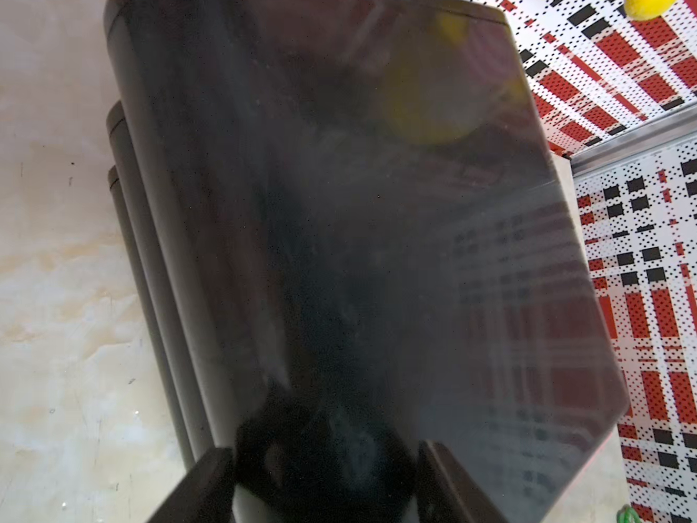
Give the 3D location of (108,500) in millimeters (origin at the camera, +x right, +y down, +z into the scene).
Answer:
(-142, 132, 196)

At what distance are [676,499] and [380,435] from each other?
0.720 metres

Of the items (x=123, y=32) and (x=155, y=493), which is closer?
(x=123, y=32)

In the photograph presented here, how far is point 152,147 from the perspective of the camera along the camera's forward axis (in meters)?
0.102

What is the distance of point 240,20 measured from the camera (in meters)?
0.104

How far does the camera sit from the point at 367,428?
0.092 metres

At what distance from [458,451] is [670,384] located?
2.142ft

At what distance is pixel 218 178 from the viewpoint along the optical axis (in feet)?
0.312

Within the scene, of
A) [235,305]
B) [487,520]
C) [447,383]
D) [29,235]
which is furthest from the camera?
[29,235]

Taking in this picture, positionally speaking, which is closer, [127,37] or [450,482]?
[450,482]

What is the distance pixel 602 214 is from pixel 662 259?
0.357 feet

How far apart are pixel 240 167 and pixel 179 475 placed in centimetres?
21.3

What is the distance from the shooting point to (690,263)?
562mm

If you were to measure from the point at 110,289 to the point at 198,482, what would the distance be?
186 millimetres

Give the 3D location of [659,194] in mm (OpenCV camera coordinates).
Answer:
(481, -98, 593)

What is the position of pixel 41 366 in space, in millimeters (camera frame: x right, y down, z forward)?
(-177, 57, 190)

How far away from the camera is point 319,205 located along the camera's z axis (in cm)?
10.4

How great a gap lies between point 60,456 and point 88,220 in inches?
5.19

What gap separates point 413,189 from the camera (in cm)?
13.0

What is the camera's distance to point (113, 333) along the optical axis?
21.3cm

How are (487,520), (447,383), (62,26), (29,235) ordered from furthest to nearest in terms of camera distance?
(62,26), (29,235), (447,383), (487,520)

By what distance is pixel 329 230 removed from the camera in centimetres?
10.4

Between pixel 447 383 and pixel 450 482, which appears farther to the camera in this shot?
pixel 447 383
